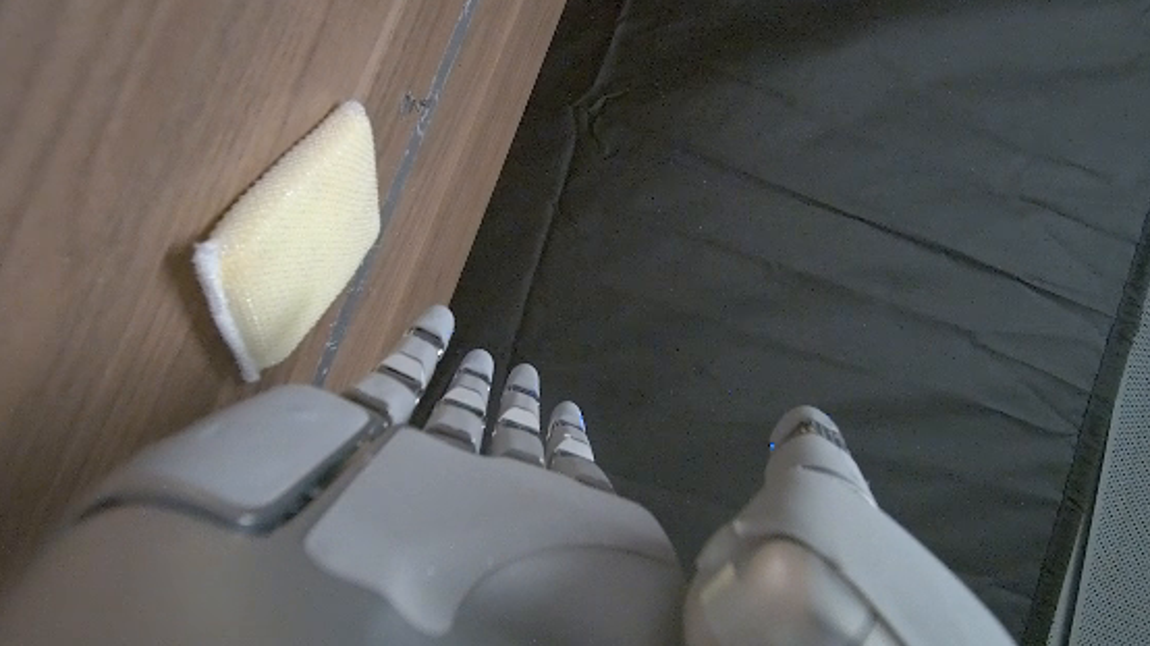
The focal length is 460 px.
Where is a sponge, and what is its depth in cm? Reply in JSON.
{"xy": [279, 256], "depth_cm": 18.1}
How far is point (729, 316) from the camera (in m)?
0.579
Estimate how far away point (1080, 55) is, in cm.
61.6
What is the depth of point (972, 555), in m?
0.603
